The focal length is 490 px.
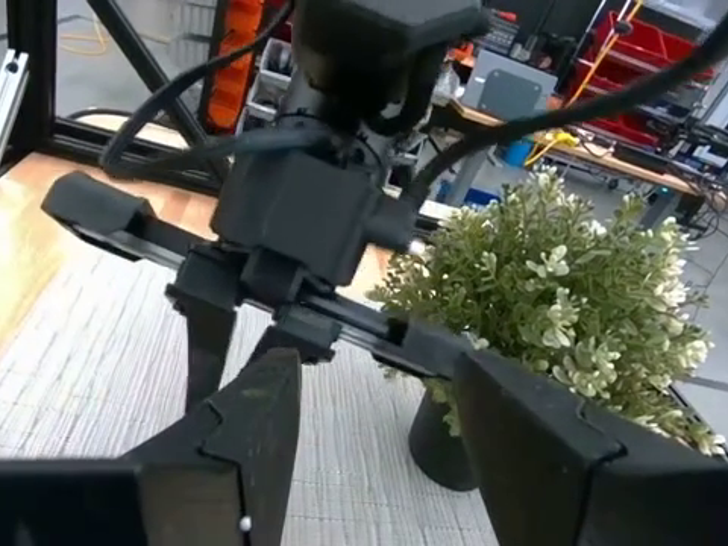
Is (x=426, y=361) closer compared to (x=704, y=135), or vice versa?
(x=426, y=361)

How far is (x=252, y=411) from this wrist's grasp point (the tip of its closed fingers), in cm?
4.3

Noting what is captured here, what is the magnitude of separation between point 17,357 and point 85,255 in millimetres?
132

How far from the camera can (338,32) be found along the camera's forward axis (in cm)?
16.0

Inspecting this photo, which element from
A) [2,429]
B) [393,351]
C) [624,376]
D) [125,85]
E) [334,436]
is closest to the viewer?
[393,351]

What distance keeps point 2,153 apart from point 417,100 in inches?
18.79

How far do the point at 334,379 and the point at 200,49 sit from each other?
2465 millimetres

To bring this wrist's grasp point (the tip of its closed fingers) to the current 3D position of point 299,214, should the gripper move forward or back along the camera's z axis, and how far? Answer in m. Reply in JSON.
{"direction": "forward", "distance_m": 0.073}

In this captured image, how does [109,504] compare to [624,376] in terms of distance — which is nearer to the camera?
[109,504]

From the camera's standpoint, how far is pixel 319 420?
367 mm

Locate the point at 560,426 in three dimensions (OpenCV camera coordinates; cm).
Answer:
(2.7, 2.1, 7.0)

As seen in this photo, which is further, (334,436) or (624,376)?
(334,436)

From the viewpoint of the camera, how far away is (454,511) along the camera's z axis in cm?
34.3

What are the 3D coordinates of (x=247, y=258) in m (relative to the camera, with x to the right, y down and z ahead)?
(-0.046, -0.006, 0.192)

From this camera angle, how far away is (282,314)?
0.643 ft

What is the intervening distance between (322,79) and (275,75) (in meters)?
1.94

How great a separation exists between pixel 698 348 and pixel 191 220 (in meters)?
0.47

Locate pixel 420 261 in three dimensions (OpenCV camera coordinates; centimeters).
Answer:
(3.5, -0.7, 30.9)

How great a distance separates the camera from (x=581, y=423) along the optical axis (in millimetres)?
70

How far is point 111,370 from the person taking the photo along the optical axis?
33.5cm

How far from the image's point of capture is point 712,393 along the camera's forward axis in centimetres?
241.2

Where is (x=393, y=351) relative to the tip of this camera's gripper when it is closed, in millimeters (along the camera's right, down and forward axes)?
(10, 14, 103)

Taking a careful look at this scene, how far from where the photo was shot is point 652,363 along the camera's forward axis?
243mm

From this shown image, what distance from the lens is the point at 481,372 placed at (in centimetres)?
9.1

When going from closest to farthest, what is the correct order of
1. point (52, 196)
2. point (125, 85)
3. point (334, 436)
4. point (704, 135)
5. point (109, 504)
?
point (109, 504) → point (52, 196) → point (334, 436) → point (125, 85) → point (704, 135)

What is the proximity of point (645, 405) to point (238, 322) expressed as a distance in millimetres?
304

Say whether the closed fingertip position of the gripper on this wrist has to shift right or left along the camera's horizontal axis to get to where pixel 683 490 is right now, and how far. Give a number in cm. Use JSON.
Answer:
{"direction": "right", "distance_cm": 2.7}
